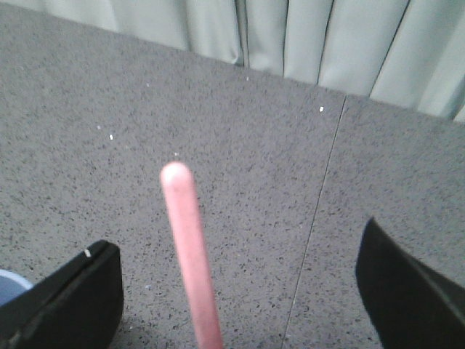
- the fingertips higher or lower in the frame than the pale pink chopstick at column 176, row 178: lower
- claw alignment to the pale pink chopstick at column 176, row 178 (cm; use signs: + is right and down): [-1.5, -3.9]
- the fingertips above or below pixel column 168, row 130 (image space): below
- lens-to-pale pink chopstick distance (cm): 8.2
